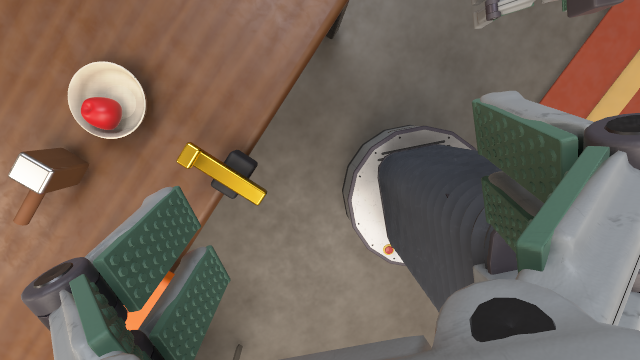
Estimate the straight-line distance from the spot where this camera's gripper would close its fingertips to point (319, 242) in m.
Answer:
1.494

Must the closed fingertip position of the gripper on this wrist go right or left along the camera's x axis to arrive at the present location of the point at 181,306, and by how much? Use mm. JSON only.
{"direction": "left", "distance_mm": 54}

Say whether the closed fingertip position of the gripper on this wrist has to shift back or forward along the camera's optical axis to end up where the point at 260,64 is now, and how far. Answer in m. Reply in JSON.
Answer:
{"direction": "forward", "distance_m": 0.562}

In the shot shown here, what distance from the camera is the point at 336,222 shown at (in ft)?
5.177

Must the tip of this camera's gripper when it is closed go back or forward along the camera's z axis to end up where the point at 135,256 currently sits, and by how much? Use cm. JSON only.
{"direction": "back", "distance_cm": 3.1}

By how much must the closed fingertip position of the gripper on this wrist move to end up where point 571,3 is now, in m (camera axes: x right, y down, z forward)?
(0.262, -0.197, 0.213)

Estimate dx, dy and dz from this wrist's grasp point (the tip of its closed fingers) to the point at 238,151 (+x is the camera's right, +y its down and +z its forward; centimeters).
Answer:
(-18.2, -7.1, 56.6)

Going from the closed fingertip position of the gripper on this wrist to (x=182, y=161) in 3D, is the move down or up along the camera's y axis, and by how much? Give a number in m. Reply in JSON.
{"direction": "up", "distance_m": 0.044}

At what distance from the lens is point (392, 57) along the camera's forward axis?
57.16 inches

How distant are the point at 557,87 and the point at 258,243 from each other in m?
1.590

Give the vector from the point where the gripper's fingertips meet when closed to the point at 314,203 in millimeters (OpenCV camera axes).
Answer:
(-32, 105, 1426)

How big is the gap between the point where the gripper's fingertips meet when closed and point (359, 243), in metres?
1.518

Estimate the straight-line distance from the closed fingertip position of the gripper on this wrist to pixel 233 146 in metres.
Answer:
0.628

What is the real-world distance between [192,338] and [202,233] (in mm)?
1547

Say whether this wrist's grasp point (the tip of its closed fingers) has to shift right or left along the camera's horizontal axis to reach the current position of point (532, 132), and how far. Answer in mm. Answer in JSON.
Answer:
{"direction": "right", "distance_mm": 46}

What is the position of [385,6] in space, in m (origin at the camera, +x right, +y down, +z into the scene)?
(0.288, -0.762, 1.412)

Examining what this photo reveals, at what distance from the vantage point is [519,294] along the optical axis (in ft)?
0.125

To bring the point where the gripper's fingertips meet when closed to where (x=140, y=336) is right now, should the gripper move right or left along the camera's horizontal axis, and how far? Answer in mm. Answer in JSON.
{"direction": "left", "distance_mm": 61}

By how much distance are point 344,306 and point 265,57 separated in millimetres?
1357

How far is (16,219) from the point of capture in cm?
65.2
